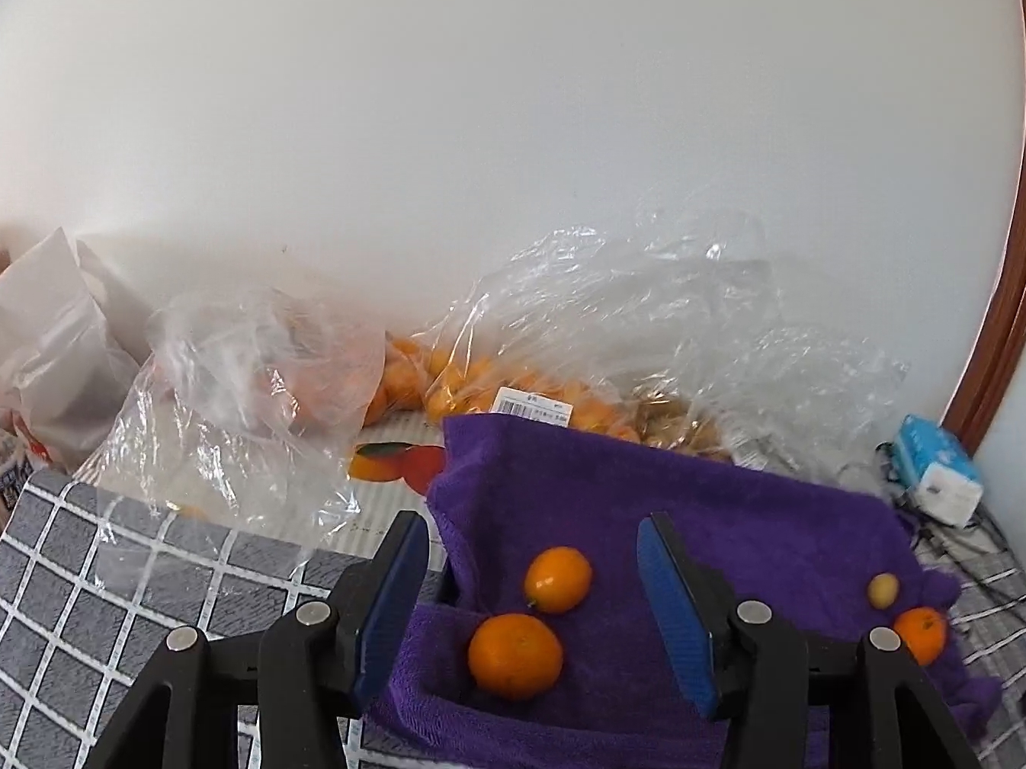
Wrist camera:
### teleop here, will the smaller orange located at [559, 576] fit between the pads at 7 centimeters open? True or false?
true

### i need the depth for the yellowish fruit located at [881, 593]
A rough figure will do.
about 24 centimeters

